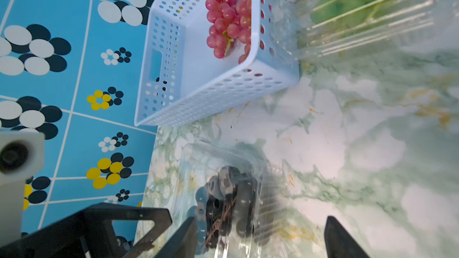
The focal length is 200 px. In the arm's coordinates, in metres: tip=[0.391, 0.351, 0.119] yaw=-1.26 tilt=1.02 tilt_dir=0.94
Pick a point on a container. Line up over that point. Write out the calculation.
Container: pixel (227, 179)
Where the gripper would land: (342, 208)
Gap right in the picture ≈ -0.110 m
Gap up in the picture ≈ 0.020 m
Picture right, in the arm's axes = (cos(yaw), sin(yaw)) = (cos(-1.26), sin(-1.26)) = (0.306, -0.952)
Picture up, in the arm's axes = (-sin(yaw), cos(yaw)) = (0.952, 0.306)
Move = gap right · picture right + gap up · picture up = -0.110 · (0.306, -0.952) + 0.020 · (0.952, 0.306) = (-0.015, 0.111) m
Goal = tip + move = (0.391, 0.351) + (-0.015, 0.111) = (0.376, 0.462) m
Distance to move = √((-0.015)² + 0.111²) = 0.112 m
Lined up before the move (within 0.02 m)? 0.112 ≥ 0.02, so no
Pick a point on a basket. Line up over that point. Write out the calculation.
Basket: pixel (213, 91)
Where the gripper would land: (342, 208)
Gap right in the picture ≈ -0.107 m
Gap up in the picture ≈ 0.111 m
Picture right, in the arm's axes = (cos(yaw), sin(yaw)) = (cos(-1.26), sin(-1.26)) = (0.306, -0.952)
Picture up, in the arm's axes = (-sin(yaw), cos(yaw)) = (0.952, 0.306)
Move = gap right · picture right + gap up · picture up = -0.107 · (0.306, -0.952) + 0.111 · (0.952, 0.306) = (0.073, 0.136) m
Goal = tip + move = (0.391, 0.351) + (0.073, 0.136) = (0.464, 0.487) m
Distance to move = √(0.073² + 0.136²) = 0.154 m
Lined up before the move (within 0.02 m)? 0.154 ≥ 0.02, so no
